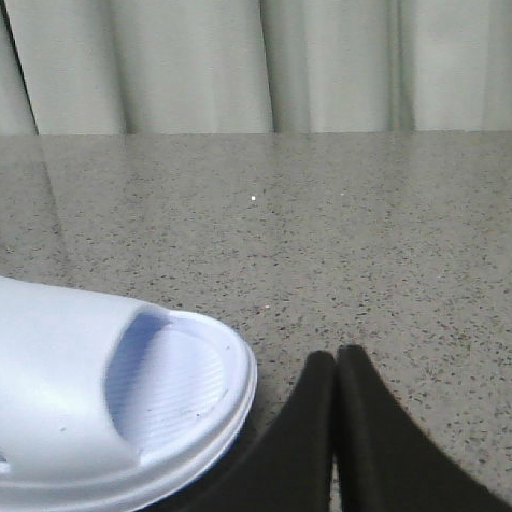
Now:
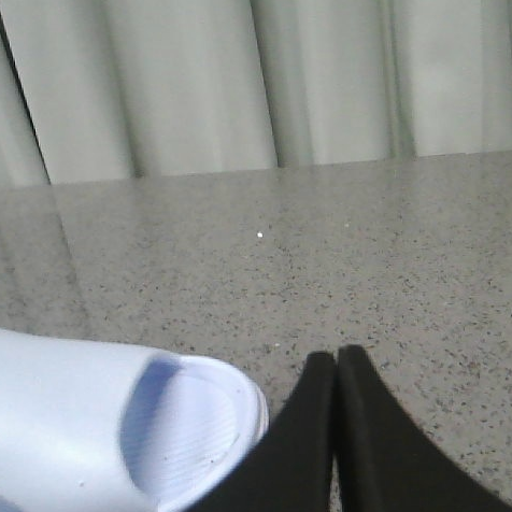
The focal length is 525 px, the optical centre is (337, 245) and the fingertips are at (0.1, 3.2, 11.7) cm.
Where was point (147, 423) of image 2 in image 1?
[132, 374]
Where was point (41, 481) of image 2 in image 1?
[22, 424]
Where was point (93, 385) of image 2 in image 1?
[78, 333]
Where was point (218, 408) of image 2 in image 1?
[206, 363]
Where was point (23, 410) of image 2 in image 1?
[6, 353]
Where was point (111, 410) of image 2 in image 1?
[96, 359]
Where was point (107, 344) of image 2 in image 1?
[95, 294]
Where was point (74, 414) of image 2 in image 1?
[60, 361]
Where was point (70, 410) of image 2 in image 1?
[56, 357]
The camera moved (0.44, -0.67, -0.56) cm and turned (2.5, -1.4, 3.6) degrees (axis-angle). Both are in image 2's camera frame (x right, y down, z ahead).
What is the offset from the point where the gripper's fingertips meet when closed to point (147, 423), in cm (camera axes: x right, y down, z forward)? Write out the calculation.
Same point in image 1: (132, 374)
Lens distortion: small
Without the rotation = (132, 374) rotated by (-2.5, 1.4, -3.6) degrees = (153, 410)
Disparity in y = 410 - 423 = -13 px
Pixels from centre = 410 - 245 = 165 px
Depth = (focal length × move down - pixels from centre × move ahead) / disparity = (525 × (-0.67) - 165 × (-0.56)) / (-13) = (-351.75 - (-92.4)) / (-13) = -259.35 / (-13) = 20.0 cm
Right of the camera = (x - centre x) × depth / focal length = (147 - 337) × 20.0 / 525 = -7.2 cm
Down from the camera = (y - centre y) × depth / focal length = (423 - 245) × 20.0 / 525 = 6.8 cm
Offset = (right, down, depth) - fingertips = (-7.2, 6.8, 20.0) - (0.1, 3.2, 11.7) = (-7.3, 3.6, 8.3) cm
Between the fingers? no
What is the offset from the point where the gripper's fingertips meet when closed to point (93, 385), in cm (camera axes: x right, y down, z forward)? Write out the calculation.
Same point in image 1: (78, 333)
Lens distortion: small
Without the rotation = (78, 333) rotated by (-2.5, 1.4, -3.6) degrees = (98, 371)
Disparity in y = 371 - 385 = -14 px
Pixels from centre = 371 - 245 = 126 px
Depth = (focal length × move down - pixels from centre × move ahead) / disparity = (525 × (-0.67) - 126 × (-0.56)) / (-14) = (-351.75 - (-70.56)) / (-14) = -281.19 / (-14) = 20.1 cm
Right of the camera = (x - centre x) × depth / focal length = (93 - 337) × 20.1 / 525 = -9.3 cm
Down from the camera = (y - centre y) × depth / focal length = (385 - 245) × 20.1 / 525 = 5.4 cm
Offset = (right, down, depth) - fingertips = (-9.3, 5.4, 20.1) - (0.1, 3.2, 11.7) = (-9.4, 2.2, 8.4) cm
Between the fingers? no
